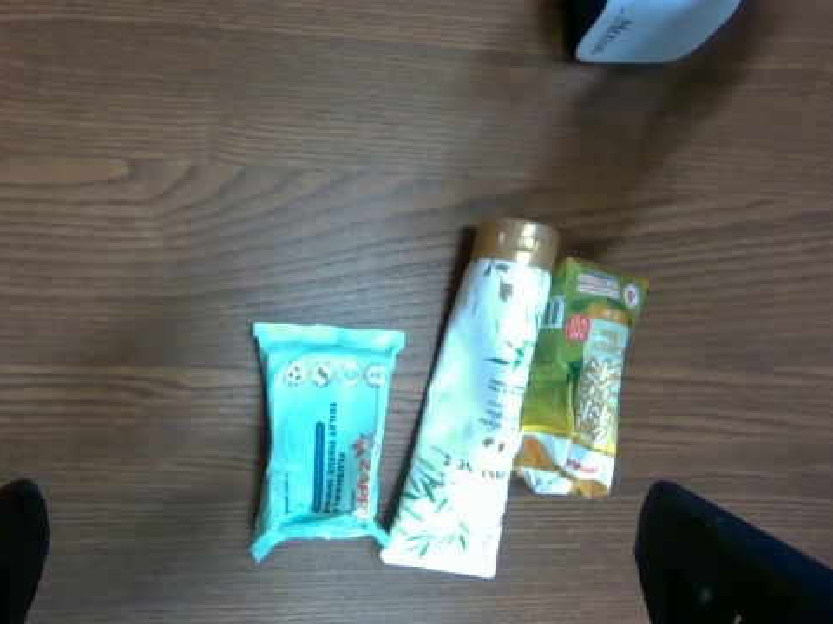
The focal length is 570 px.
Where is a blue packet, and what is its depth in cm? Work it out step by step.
Pixel: (327, 364)
Edge pixels: (327, 538), (328, 327)
Span in the image = sqrt((328 - 327)^2 + (538 - 327)^2) = 211 px
Physical span ≈ 11.7 cm
Depth = focal length * physical span / span in the image = 570 * 11.7 / 211 = 31.6 cm
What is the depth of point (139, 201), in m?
0.334
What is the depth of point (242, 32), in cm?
35.3
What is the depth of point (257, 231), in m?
0.343
